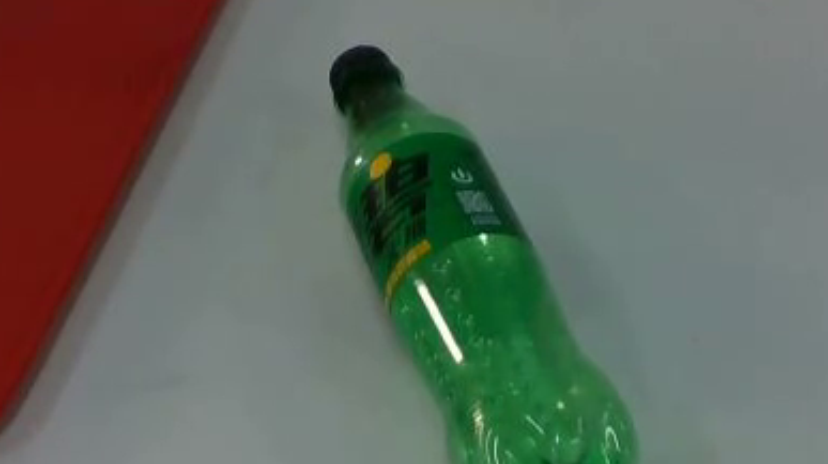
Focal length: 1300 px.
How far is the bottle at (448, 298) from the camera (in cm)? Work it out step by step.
Real span ≈ 5.7 cm
Edge pixels: (397, 327), (533, 250)
Apparent span = sqrt((533 - 397)^2 + (327 - 250)^2) = 156 px
Depth = focal length * real span / apparent span = 1300 * 5.7 / 156 = 47.5 cm
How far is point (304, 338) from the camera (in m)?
0.516
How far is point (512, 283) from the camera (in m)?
0.462
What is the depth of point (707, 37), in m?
0.642
